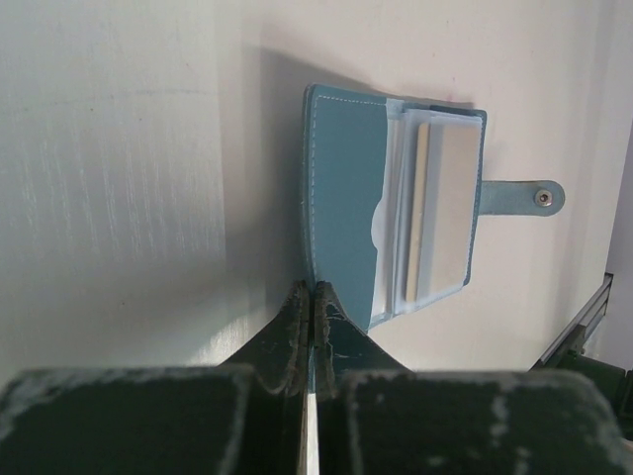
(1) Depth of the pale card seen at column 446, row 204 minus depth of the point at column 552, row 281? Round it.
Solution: approx. -0.24 meters
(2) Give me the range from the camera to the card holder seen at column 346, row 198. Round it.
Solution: approx. 0.16 meters
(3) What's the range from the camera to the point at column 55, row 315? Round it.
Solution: approx. 0.10 meters
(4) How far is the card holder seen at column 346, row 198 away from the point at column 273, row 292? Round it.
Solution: approx. 0.04 meters
